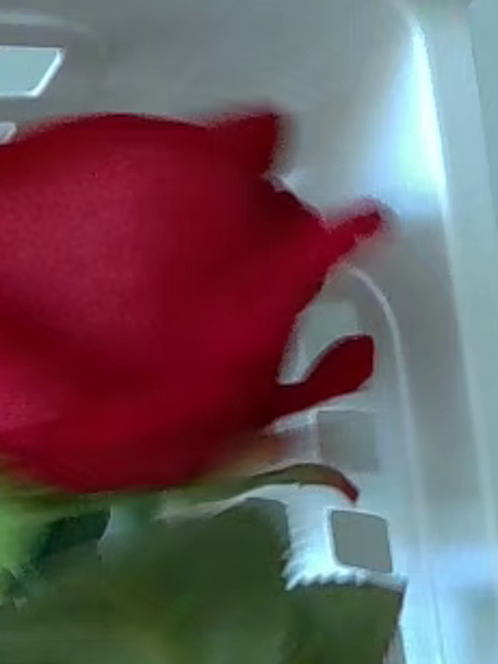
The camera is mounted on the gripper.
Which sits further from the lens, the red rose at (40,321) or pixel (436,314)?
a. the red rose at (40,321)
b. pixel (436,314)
b

